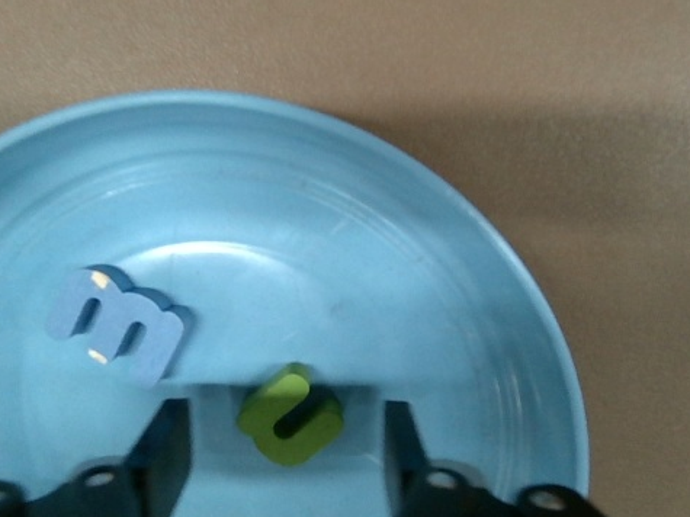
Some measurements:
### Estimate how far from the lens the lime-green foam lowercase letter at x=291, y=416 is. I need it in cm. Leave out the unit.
16.3

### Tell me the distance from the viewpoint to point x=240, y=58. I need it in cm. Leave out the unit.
15.0

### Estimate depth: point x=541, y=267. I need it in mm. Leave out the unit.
162

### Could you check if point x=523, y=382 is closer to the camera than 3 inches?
Nope

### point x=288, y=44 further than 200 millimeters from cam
Nope

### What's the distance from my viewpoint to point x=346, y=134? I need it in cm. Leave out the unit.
12.7

